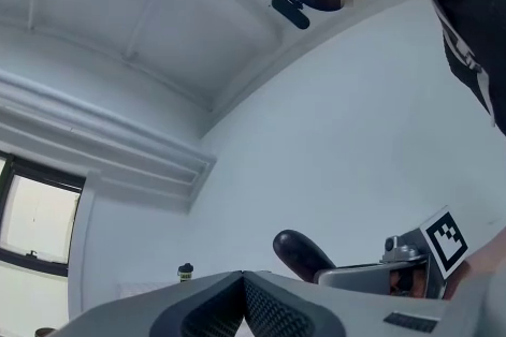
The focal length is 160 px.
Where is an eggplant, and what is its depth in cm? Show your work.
Pixel: (302, 254)
Endpoints: (288, 268), (314, 243)
Apparent size = sqrt((314 - 288)^2 + (268 - 243)^2) = 36 px
Actual size ≈ 4.2 cm
Depth = focal length * actual size / apparent size = 160 * 4.2 / 36 = 18.7 cm
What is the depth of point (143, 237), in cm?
132.7
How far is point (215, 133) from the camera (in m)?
1.73
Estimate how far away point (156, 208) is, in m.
1.49
